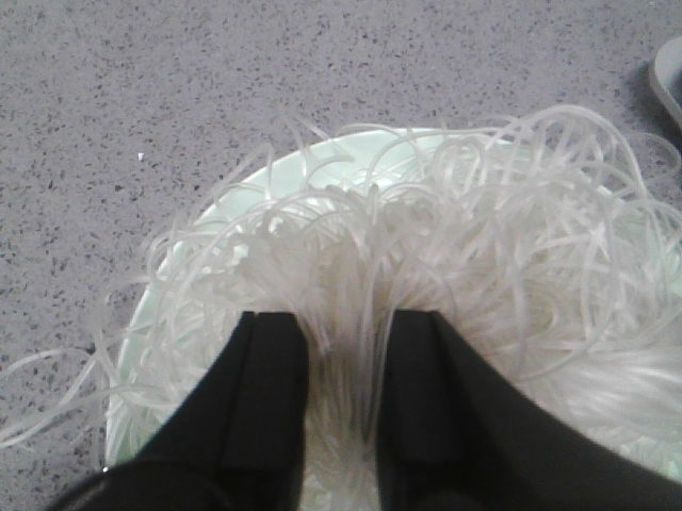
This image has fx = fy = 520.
(1) Please tell me the depth of the spot at (277, 112) as seen from the camera. No need to be exact.
Solution: Relative to the camera, the spot at (277, 112) sits at a depth of 22 centimetres.
(2) What's the range from the camera to the spot at (263, 433)? No need to be exact.
Solution: The camera is separated from the spot at (263, 433) by 8 centimetres.
(3) When you look at this photo, can you tell me which of the two, the spot at (550, 77) or the spot at (106, 409), is positioned farther away from the camera that took it?
Solution: In this photo, of the spot at (550, 77) and the spot at (106, 409), the more distant one is the spot at (550, 77).
(4) Please estimate how far the spot at (263, 433) lies from the spot at (277, 112). No need to be exact.
Solution: The actual distance between the spot at (263, 433) and the spot at (277, 112) is close to 17 centimetres.
(5) What's the front-to-back distance from the spot at (498, 142) to the spot at (626, 25), relative to the camera? No need to be exact.
Solution: Taking the spot at (498, 142) as the reference, the spot at (626, 25) is farther away by 5 centimetres.
